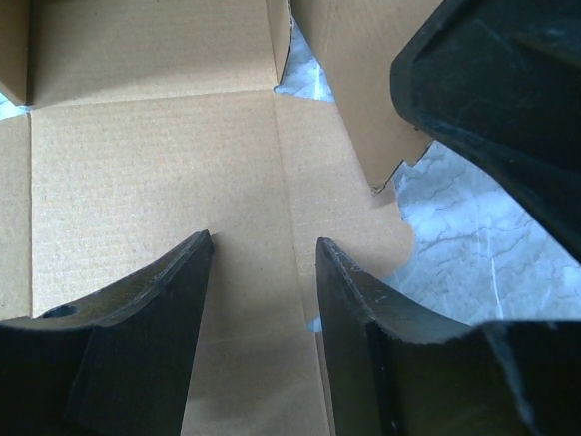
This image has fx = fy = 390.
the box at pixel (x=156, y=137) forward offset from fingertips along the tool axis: 4 cm.
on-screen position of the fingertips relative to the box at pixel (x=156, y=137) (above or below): Below.
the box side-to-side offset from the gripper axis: Left 5 cm.
